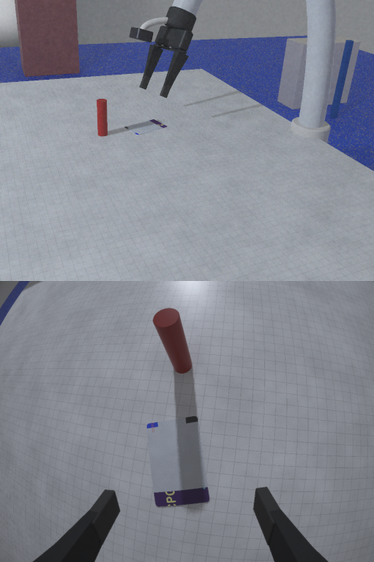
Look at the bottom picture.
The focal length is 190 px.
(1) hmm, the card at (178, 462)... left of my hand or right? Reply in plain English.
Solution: In this image, the card at (178, 462) sits on the gripper's left.
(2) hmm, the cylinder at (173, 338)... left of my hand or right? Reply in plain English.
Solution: Relative to my fingers, the cylinder at (173, 338) is on my left.
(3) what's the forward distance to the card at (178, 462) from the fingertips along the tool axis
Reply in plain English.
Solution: The forward offset of the card at (178, 462) from the gripper's fingertips along the tool axis is 78 millimeters.
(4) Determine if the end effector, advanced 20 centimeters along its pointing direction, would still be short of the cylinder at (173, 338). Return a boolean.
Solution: False
